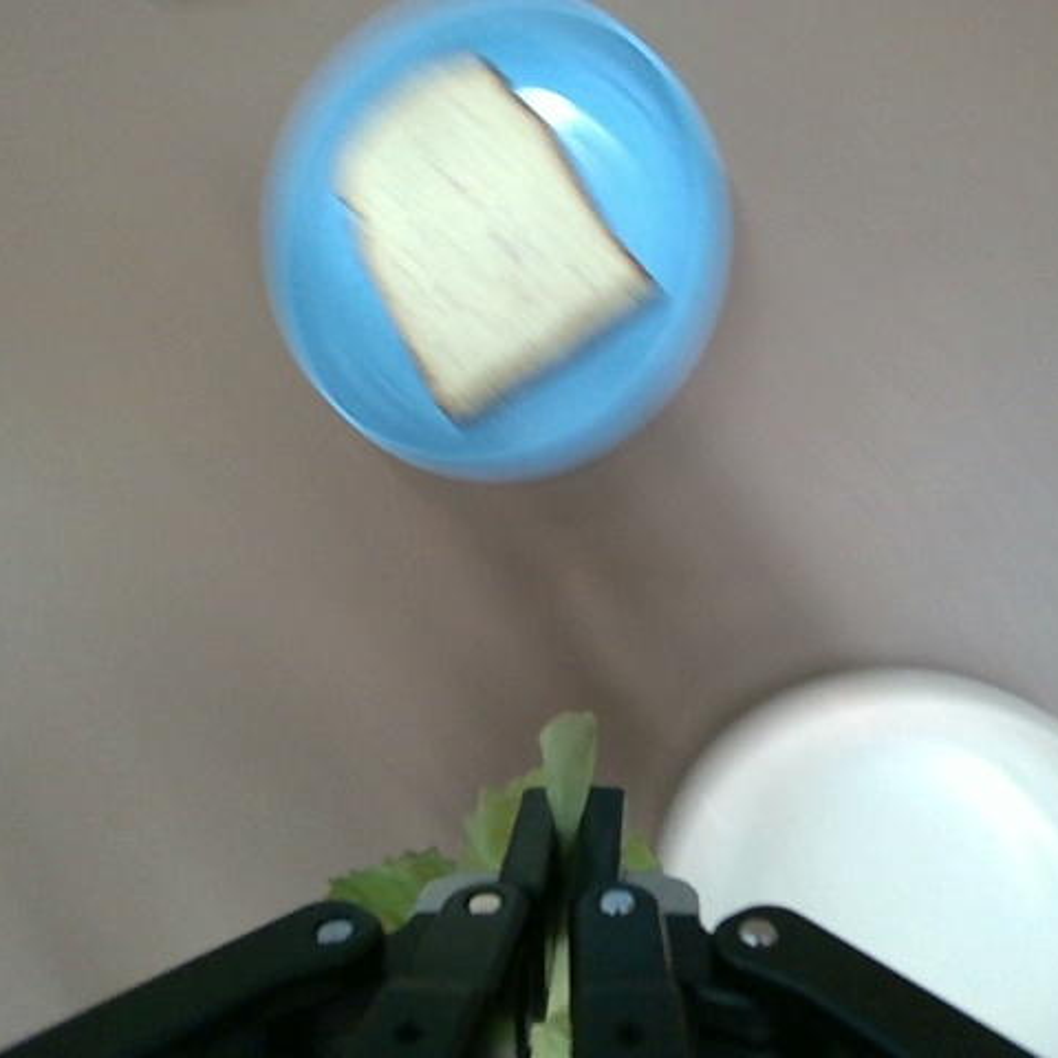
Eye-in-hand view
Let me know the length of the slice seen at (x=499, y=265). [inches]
5.3
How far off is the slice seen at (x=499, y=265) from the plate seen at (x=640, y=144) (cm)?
7.7
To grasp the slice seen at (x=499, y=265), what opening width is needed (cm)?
9.6
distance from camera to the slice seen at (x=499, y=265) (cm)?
35.0
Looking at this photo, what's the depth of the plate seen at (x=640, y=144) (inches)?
13.9
